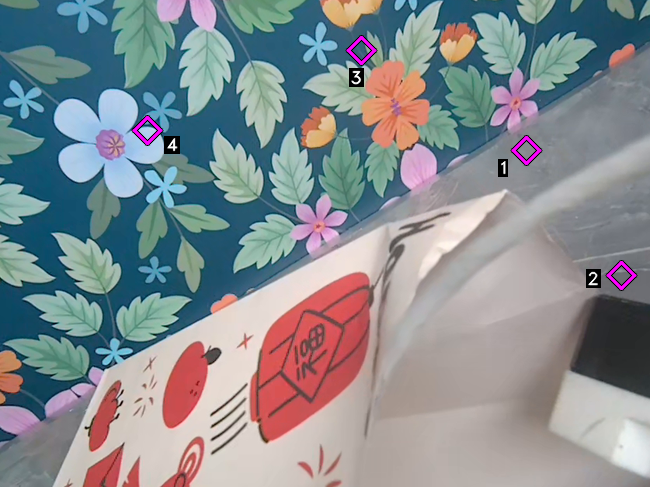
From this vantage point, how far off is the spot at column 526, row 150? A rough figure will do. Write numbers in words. fifty-one centimetres
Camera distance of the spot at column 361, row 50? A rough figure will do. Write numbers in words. fifty centimetres
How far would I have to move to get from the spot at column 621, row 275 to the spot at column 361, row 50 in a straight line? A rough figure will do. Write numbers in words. thirty centimetres
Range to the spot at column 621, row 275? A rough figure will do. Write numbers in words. thirty-five centimetres
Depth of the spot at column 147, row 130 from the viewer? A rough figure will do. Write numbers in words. forty-nine centimetres
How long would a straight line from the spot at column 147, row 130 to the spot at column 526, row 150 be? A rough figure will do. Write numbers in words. thirty-five centimetres
